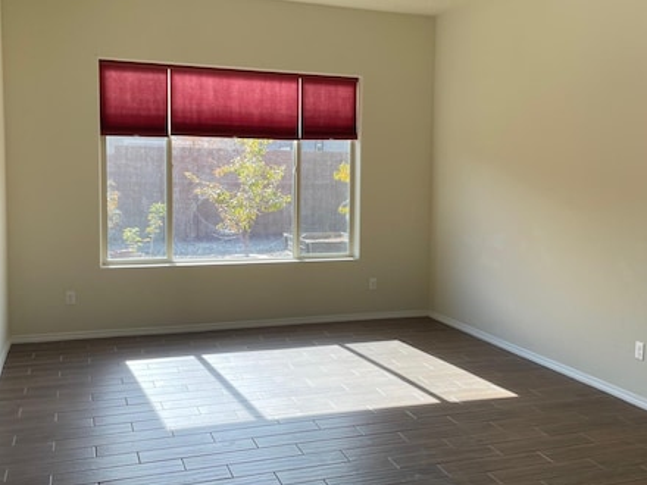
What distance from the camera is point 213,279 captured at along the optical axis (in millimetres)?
6325

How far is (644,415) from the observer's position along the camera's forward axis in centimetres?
420

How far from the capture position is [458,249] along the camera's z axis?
21.3 ft

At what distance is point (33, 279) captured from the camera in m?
5.85

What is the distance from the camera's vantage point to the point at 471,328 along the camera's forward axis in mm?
6285

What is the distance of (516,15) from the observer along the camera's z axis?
549 cm

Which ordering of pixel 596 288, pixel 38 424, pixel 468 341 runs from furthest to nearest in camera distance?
pixel 468 341, pixel 596 288, pixel 38 424

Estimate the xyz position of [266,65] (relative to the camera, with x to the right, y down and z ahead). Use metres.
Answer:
(-0.51, -1.61, 6.34)

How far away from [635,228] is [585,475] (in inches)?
69.7

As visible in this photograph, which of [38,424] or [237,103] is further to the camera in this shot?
[237,103]

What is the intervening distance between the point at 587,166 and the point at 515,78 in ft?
3.74

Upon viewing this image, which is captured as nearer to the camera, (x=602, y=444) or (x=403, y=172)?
(x=602, y=444)

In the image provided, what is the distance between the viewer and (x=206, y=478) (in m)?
3.29

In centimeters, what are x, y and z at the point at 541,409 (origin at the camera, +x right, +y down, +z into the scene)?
(136, 104, 429)

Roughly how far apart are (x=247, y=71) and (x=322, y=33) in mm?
800

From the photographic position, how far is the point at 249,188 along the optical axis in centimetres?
649

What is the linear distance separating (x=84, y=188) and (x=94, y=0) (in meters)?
1.55

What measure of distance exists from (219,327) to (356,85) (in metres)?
2.63

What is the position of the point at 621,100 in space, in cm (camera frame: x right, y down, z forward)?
(194, -93, 445)

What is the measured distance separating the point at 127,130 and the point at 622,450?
4554 millimetres

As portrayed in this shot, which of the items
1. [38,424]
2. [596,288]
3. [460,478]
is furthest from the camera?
[596,288]

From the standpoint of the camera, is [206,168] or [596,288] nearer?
[596,288]

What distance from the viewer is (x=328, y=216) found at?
6802 millimetres
